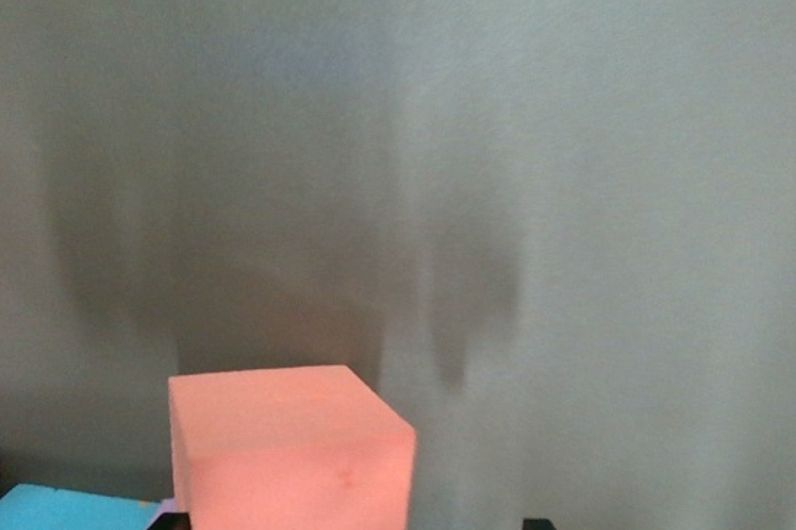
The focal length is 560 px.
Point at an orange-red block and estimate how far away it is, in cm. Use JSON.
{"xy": [295, 510], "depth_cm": 15.2}
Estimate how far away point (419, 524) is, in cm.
22.6
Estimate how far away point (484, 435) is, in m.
0.215
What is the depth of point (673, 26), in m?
0.178
